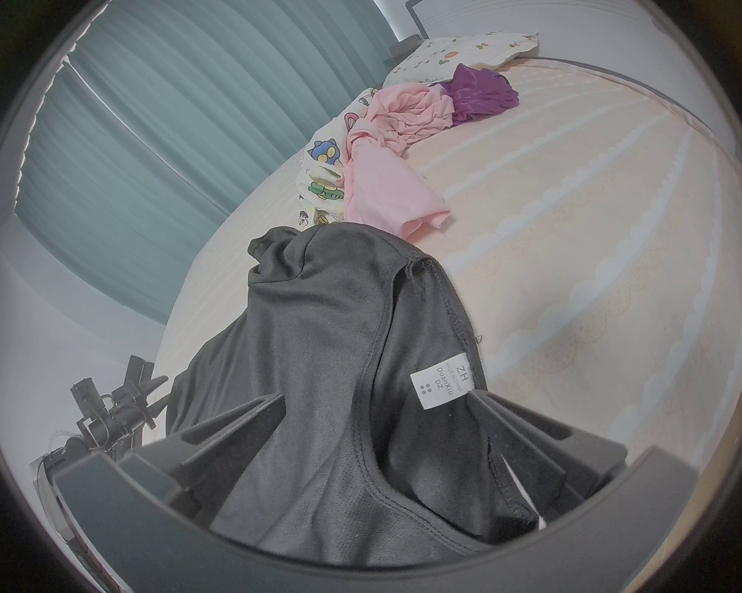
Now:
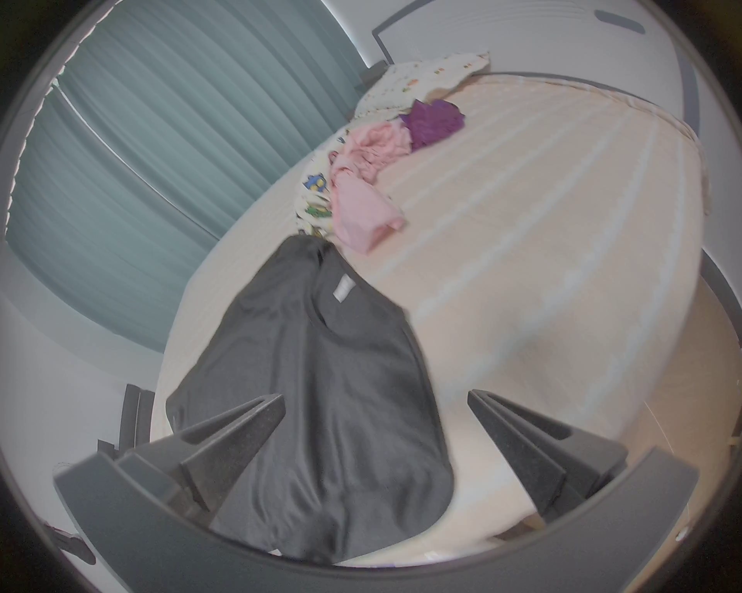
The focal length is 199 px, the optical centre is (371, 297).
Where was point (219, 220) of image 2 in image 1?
[230, 195]
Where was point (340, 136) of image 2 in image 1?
[363, 97]
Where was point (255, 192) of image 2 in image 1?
[270, 167]
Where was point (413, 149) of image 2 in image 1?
[455, 123]
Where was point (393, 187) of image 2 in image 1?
[429, 165]
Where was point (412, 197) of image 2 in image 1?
[458, 181]
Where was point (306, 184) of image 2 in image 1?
[312, 153]
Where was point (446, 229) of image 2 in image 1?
[514, 238]
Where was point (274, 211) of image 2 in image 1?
[283, 188]
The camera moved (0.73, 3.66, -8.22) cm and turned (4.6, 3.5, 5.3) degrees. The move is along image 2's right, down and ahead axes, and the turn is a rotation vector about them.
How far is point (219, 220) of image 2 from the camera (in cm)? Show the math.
In image 1: (230, 195)
Lens distortion: too large to triangulate
Depth by eye ≈ 123.9 cm
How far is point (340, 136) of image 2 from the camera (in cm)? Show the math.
In image 1: (363, 97)
Lens distortion: too large to triangulate
Depth by eye ≈ 33.7 cm
